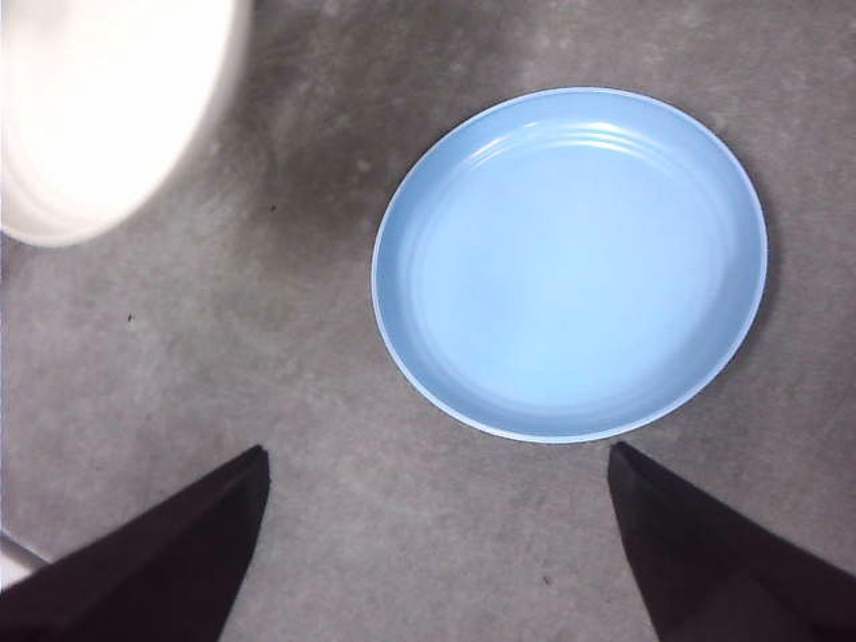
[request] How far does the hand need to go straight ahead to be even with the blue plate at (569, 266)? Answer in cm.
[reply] 21.0
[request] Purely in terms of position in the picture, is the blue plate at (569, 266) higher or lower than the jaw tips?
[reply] higher
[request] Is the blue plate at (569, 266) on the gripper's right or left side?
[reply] right
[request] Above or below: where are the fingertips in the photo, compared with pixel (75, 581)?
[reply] above
